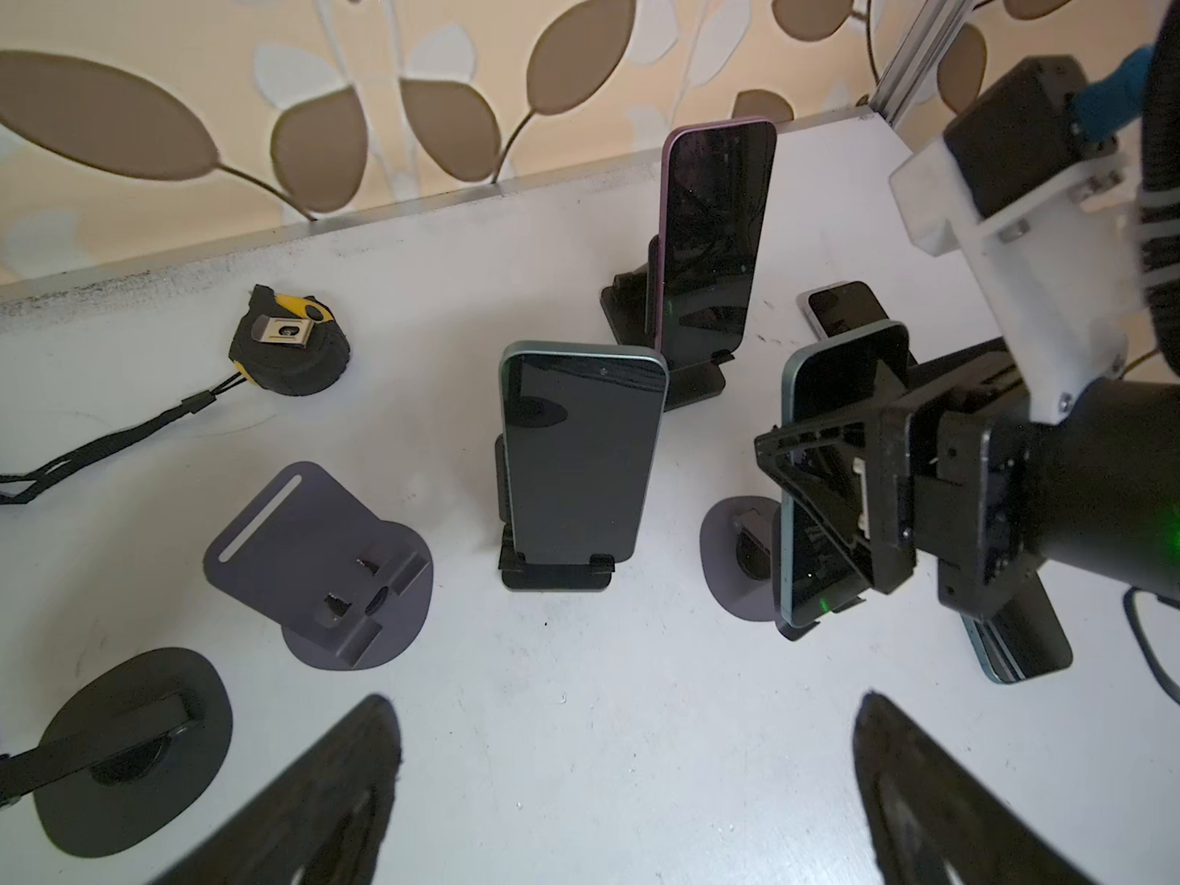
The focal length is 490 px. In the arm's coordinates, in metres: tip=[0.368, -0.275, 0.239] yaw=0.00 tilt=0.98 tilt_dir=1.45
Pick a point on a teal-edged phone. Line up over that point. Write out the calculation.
Teal-edged phone: pixel (842, 374)
Spot straight below the gripper: (558, 731)
Offset right in the picture ≈ 0.110 m
Offset up in the picture ≈ 0.130 m
Picture right, in the arm's axes = (cos(yaw), sin(yaw)) = (cos(0.00), sin(0.00)) = (1.000, 0.000)
Picture up, in the arm's axes = (-sin(yaw), cos(yaw)) = (0.000, 1.000)
Move = offset right * picture right + offset up * picture up = 0.110 * (1.000, 0.000) + 0.130 * (0.000, 1.000) = (0.110, 0.130) m
Target = tip + move = (0.368, -0.275) + (0.110, 0.130) = (0.478, -0.145) m
Length of the move = sqrt(0.110^2 + 0.130^2) = 0.170 m
Lined up to begin with (within 0.02 m)? 0.170 >= 0.02, so no
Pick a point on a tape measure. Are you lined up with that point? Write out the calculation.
Tape measure: pixel (285, 344)
Spot straight below the gripper: (558, 731)
Offset right in the picture ≈ -0.192 m
Offset up in the picture ≈ 0.210 m
Picture right, in the arm's axes = (cos(yaw), sin(yaw)) = (cos(0.00), sin(0.00)) = (1.000, 0.000)
Picture up, in the arm's axes = (-sin(yaw), cos(yaw)) = (0.000, 1.000)
Move = offset right * picture right + offset up * picture up = -0.192 * (1.000, 0.000) + 0.210 * (0.000, 1.000) = (-0.192, 0.210) m
Target = tip + move = (0.368, -0.275) + (-0.192, 0.210) = (0.176, -0.065) m
Length of the move = sqrt((-0.192)^2 + 0.210^2) = 0.285 m
Lined up (within 0.02 m)? 0.285 >= 0.02, so no
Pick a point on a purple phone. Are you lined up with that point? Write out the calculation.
Purple phone: pixel (717, 237)
Spot straight below the gripper: (558, 731)
Offset right in the picture ≈ 0.076 m
Offset up in the picture ≈ 0.249 m
Picture right, in the arm's axes = (cos(yaw), sin(yaw)) = (cos(0.00), sin(0.00)) = (1.000, 0.000)
Picture up, in the arm's axes = (-sin(yaw), cos(yaw)) = (0.000, 1.000)
Move = offset right * picture right + offset up * picture up = 0.076 * (1.000, 0.000) + 0.249 * (0.000, 1.000) = (0.076, 0.249) m
Target = tip + move = (0.368, -0.275) + (0.076, 0.249) = (0.444, -0.026) m
Length of the move = sqrt(0.076^2 + 0.249^2) = 0.260 m
Lined up (within 0.02 m)? 0.260 >= 0.02, so no
